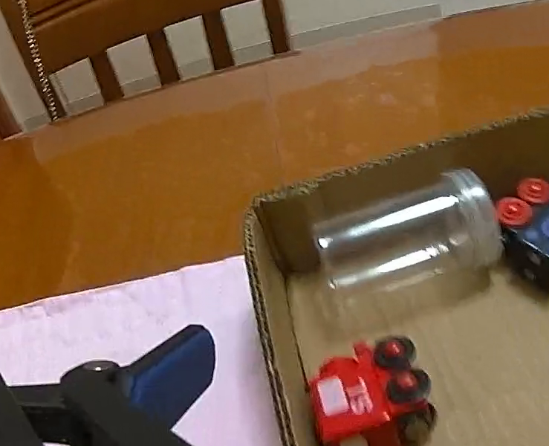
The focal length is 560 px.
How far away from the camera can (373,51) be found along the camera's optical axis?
502 millimetres

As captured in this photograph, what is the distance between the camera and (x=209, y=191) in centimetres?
41.2

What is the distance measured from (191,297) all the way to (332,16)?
1899mm

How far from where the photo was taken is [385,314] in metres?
0.28

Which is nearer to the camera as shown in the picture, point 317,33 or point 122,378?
point 122,378

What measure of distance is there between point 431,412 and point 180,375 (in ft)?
0.46

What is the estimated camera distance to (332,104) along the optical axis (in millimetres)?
453

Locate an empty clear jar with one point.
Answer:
[408, 248]

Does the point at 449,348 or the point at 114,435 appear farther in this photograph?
the point at 449,348

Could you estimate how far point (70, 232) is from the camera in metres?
0.42

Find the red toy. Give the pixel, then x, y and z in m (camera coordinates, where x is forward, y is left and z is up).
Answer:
(374, 404), at (0.214, -0.039, -0.074)

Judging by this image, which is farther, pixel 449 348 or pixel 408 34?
pixel 408 34

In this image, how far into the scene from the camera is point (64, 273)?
39.1 cm

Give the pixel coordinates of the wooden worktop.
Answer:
(393, 103)

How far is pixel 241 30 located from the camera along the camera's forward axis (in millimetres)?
2030

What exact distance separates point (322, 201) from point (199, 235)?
0.12 metres

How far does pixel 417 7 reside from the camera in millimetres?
2019

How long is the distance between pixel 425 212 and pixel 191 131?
267 mm

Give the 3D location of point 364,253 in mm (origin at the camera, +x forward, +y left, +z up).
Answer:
(273, -45, -15)

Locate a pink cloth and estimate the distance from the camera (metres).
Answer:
[111,319], 0.345 metres

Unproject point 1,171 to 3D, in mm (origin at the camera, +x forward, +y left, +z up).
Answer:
(519, 284, 49)
